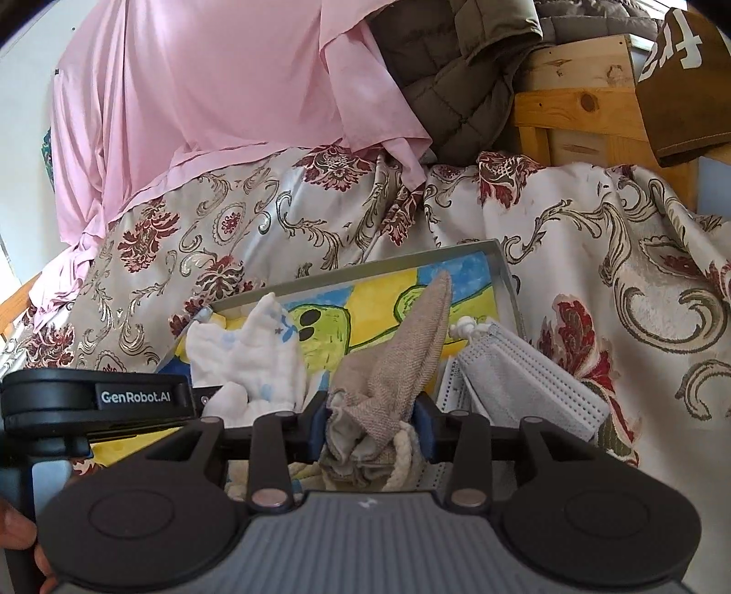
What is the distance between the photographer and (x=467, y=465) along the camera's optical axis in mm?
67

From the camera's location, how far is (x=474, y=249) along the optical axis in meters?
0.287

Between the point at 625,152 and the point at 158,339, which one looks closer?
the point at 625,152

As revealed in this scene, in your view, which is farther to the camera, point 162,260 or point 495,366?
point 162,260

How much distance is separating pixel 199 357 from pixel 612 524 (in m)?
0.210

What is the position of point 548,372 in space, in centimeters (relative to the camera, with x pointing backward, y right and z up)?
(-11.0, 6.4, -2.0)

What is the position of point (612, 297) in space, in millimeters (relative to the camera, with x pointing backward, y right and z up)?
(-158, 138, 12)

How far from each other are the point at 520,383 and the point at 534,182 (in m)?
0.238

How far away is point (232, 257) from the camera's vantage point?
0.417 metres

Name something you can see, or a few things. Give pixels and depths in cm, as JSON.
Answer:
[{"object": "grey pleated face mask", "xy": [526, 384], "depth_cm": 11.3}, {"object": "beige woven cloth", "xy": [398, 361], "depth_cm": 13.3}, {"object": "pink sheet", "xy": [206, 92], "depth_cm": 66.1}]

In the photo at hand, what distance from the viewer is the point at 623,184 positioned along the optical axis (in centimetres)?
20.8

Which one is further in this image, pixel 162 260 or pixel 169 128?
pixel 169 128

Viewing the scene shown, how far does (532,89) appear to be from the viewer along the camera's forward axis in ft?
1.204

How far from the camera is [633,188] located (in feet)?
0.655

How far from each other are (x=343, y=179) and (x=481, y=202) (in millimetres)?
224

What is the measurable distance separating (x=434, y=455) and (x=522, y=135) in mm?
507

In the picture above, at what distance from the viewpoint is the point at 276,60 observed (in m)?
0.655

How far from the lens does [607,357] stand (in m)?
0.146
